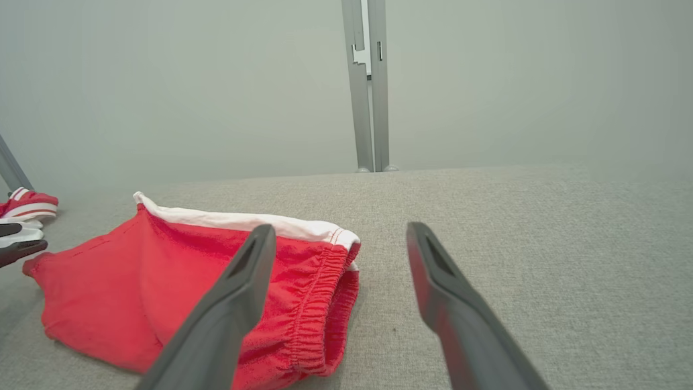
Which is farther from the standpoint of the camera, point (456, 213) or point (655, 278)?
point (456, 213)

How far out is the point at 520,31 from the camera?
62.6 cm

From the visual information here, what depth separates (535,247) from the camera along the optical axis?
11.62 inches

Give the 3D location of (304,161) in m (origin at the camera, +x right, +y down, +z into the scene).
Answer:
(-0.103, -0.080, 0.797)

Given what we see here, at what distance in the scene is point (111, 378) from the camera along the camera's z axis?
21.4 cm

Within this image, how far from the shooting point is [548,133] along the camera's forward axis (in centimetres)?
71.3

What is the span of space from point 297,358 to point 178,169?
2.607 ft

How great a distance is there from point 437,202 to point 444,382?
209mm

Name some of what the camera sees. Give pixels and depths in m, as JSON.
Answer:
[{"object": "pale wall", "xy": [168, 68], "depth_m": 0.713}]

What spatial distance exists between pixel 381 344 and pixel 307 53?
2.001ft

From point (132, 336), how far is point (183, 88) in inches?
25.67

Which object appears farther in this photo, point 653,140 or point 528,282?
point 653,140

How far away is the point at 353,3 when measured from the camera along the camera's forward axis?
0.631m

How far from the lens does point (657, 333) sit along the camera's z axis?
0.705 ft

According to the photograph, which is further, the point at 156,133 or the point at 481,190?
the point at 156,133

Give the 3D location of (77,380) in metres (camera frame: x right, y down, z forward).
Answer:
(-0.194, 0.133, 0.215)

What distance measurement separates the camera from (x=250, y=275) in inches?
3.31

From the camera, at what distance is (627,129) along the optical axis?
2.266 ft
